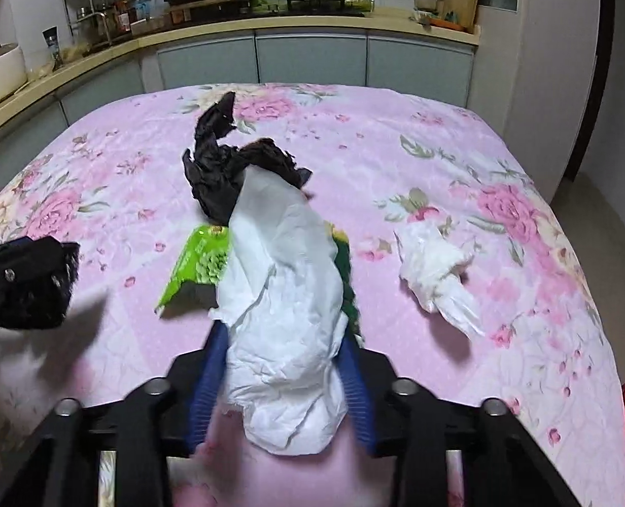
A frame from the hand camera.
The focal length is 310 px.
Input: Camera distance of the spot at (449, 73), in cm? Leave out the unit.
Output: 86.0
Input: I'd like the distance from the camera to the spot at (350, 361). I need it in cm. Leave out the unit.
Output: 9.5
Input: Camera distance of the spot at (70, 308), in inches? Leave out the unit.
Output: 6.1
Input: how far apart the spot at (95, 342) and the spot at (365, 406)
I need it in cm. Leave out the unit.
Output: 15.1
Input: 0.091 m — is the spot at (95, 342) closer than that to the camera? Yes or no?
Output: no
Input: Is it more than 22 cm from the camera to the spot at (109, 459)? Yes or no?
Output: no
